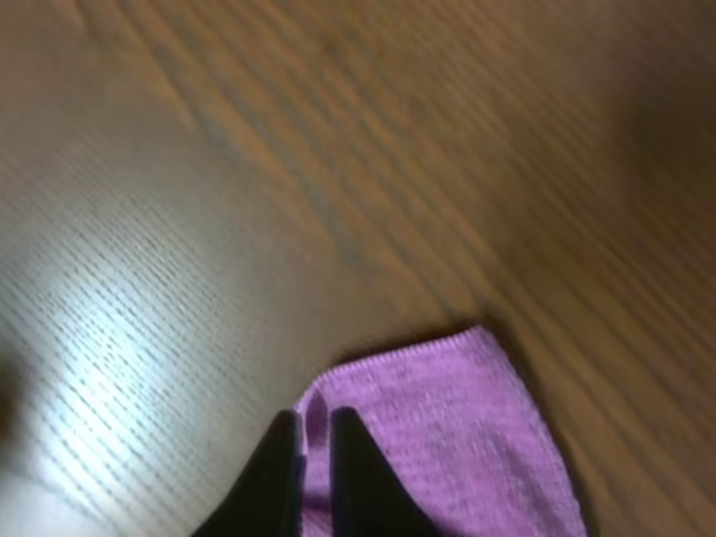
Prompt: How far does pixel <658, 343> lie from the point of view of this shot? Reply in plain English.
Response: Measured from the camera, pixel <658, 343> is 24.4 cm away.

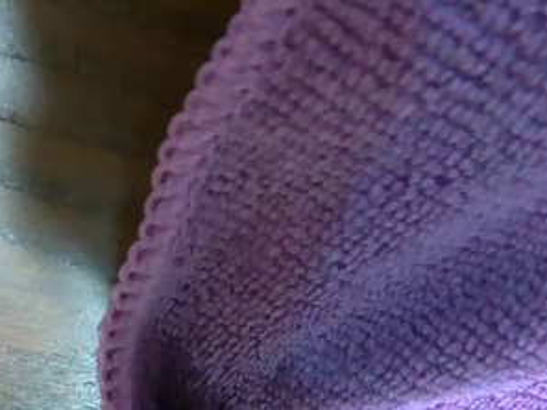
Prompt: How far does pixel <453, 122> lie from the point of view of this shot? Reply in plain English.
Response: Measured from the camera, pixel <453, 122> is 6.4 cm away.

